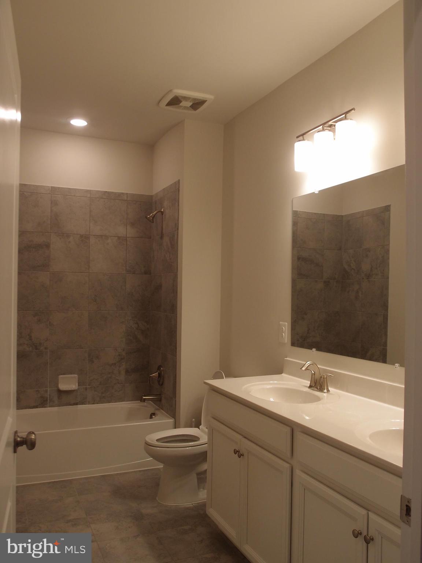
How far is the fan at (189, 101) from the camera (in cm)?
341.5
